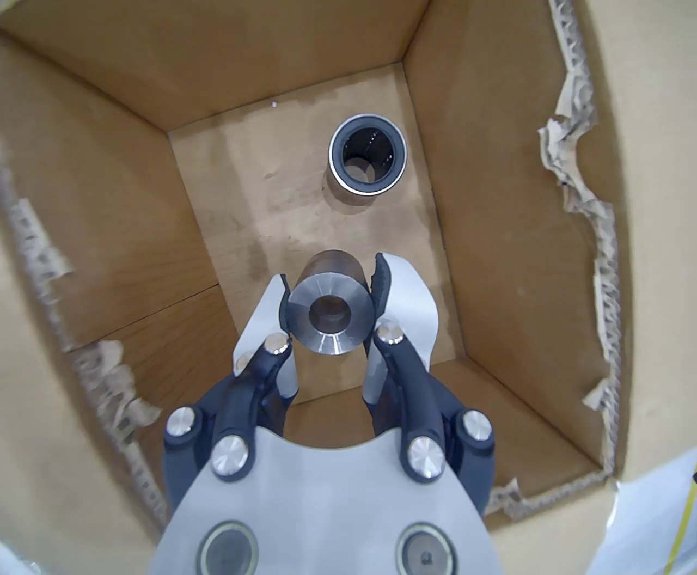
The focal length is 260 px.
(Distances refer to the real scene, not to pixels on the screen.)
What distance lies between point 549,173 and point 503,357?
0.143 meters

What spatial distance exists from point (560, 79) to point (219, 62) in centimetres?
19.1

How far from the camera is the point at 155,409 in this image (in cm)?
12.5

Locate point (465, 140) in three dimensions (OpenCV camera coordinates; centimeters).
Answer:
(8.7, -9.1, 16.9)

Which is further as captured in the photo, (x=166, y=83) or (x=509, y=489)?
(x=166, y=83)

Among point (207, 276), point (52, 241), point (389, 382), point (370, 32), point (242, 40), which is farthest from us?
point (207, 276)

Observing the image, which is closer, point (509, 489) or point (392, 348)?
point (392, 348)

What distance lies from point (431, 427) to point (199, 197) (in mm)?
249

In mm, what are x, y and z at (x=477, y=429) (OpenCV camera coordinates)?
(37, 41, 66)

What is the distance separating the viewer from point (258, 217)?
237 millimetres

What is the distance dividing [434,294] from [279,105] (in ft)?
0.735

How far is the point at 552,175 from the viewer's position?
112 mm

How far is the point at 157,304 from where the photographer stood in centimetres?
15.4

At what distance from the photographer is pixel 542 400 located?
16.2 centimetres

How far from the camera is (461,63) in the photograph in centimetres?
14.8

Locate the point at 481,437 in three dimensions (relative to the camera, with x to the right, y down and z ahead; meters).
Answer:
(0.038, 0.042, 0.064)

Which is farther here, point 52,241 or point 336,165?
point 336,165

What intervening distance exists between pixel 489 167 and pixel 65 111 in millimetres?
236

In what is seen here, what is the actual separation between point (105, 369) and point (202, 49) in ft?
0.599

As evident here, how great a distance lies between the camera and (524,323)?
163 millimetres

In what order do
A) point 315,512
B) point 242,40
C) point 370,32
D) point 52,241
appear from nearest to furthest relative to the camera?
point 315,512
point 52,241
point 242,40
point 370,32

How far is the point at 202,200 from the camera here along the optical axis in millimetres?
232

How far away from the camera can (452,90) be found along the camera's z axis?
166 millimetres
